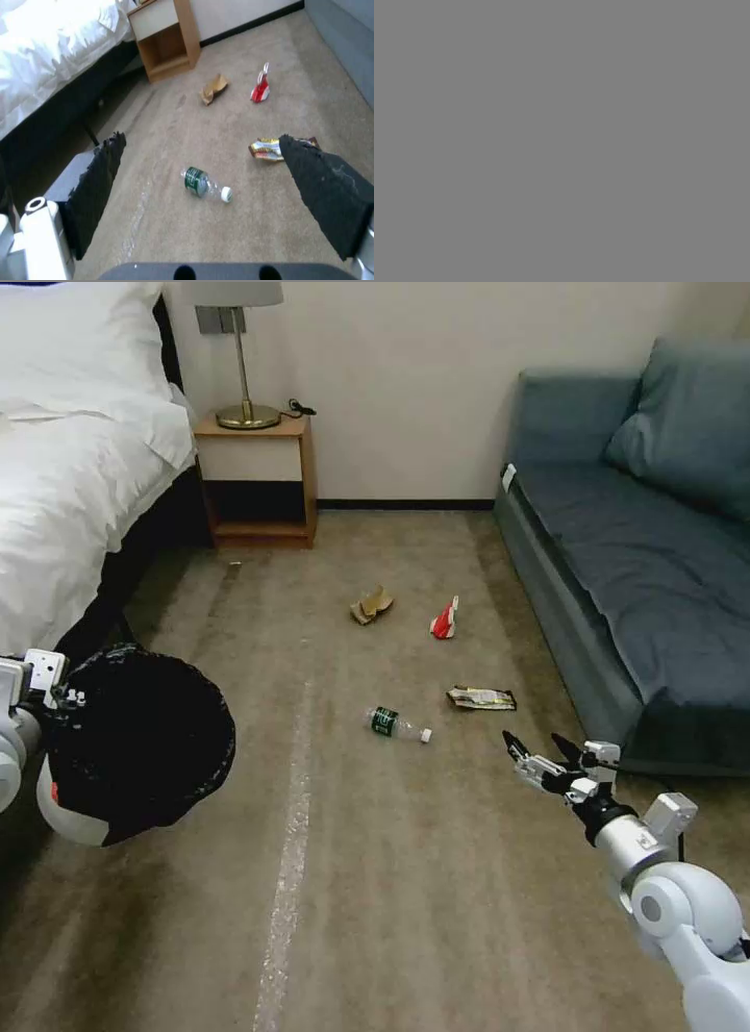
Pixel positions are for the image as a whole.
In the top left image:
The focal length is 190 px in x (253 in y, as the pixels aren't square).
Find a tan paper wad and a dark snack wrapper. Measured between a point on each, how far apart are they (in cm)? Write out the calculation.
Tan paper wad: at (213, 88), depth ≈ 99.6 cm
Dark snack wrapper: at (267, 149), depth ≈ 58.5 cm
Offset across the image ≈ 25.1 cm
Depth offset = 99.6 − 58.5 = 41.1 cm
Total distance = √(offset across the image² + depth offset²) = √(25.1² + 41.1²) = 48.2 cm
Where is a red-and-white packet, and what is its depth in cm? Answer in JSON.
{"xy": [261, 87], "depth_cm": 85.5}
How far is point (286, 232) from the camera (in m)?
0.440
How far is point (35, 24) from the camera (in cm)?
89.0
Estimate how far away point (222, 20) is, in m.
1.619
